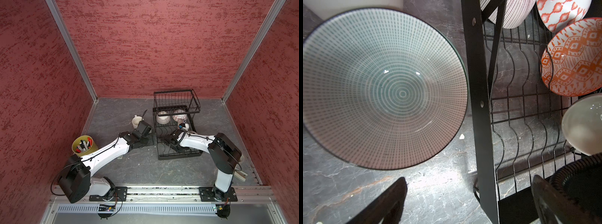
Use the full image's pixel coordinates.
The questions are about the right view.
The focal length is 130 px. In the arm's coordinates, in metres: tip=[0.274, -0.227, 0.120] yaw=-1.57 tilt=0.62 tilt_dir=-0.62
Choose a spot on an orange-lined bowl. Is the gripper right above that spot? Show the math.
Orange-lined bowl: pixel (582, 57)
Where the gripper would land: (441, 147)
Offset right in the picture ≈ 0.254 m
Offset up in the picture ≈ 0.147 m
Picture right, in the arm's axes = (cos(yaw), sin(yaw)) = (cos(-1.57), sin(-1.57)) = (0.001, -1.000)
Picture up, in the arm's axes = (-sin(yaw), cos(yaw)) = (1.000, 0.001)
Move = offset right × picture right + offset up × picture up = 0.254 × (0.001, -1.000) + 0.147 × (1.000, 0.001) = (0.147, -0.254) m
Goal = tip + move = (0.274, -0.227) + (0.147, -0.254) = (0.421, -0.481) m
Distance to move = √(0.147² + (-0.254)²) = 0.293 m
Lined up (within 0.02 m)? 0.293 ≥ 0.02, so no
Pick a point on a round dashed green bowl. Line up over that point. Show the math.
Round dashed green bowl: pixel (379, 87)
Where the gripper would land: (441, 147)
Offset right in the picture ≈ -0.071 m
Offset up in the picture ≈ 0.075 m
Picture right, in the arm's axes = (cos(yaw), sin(yaw)) = (cos(-1.57), sin(-1.57)) = (0.001, -1.000)
Picture up, in the arm's axes = (-sin(yaw), cos(yaw)) = (1.000, 0.001)
Move = offset right × picture right + offset up × picture up = -0.071 × (0.001, -1.000) + 0.075 × (1.000, 0.001) = (0.075, 0.071) m
Goal = tip + move = (0.274, -0.227) + (0.075, 0.071) = (0.349, -0.156) m
Distance to move = √(0.075² + 0.071²) = 0.103 m
Lined up before the move (within 0.02 m)? 0.103 ≥ 0.02, so no
